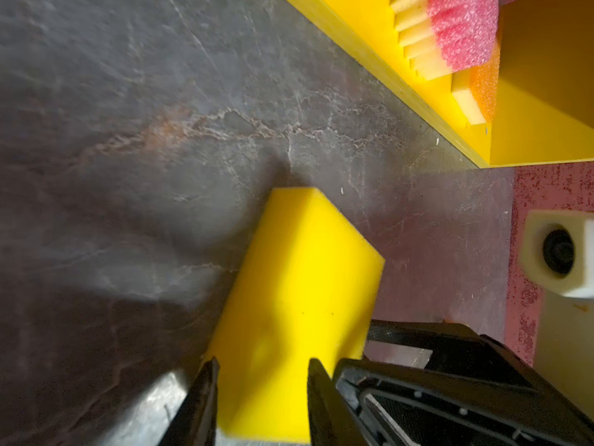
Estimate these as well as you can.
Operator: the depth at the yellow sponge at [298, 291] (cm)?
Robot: 10.7 cm
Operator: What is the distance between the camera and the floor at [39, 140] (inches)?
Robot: 2.6 in
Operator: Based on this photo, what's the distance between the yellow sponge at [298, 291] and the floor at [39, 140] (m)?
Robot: 0.091 m
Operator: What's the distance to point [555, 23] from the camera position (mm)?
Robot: 361 mm
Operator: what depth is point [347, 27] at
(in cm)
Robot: 14.9 cm
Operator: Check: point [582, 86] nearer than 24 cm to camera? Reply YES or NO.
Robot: NO
